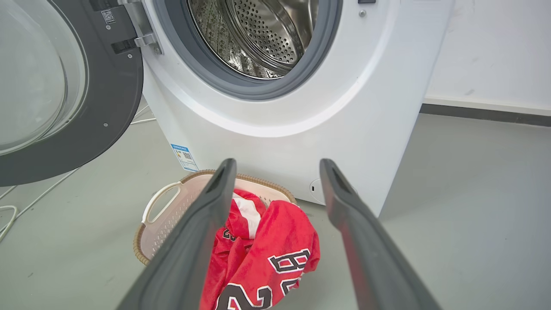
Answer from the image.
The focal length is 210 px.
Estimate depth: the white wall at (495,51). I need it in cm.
The white wall at (495,51) sits about 66.9 centimetres away.
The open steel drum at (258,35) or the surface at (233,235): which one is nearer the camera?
The surface at (233,235) sits closer.
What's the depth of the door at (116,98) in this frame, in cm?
I'd say 42.6 centimetres.
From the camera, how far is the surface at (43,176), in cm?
Roughly 40.8 centimetres.
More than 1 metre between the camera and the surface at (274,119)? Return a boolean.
False
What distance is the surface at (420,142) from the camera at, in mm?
Depth: 758 millimetres.
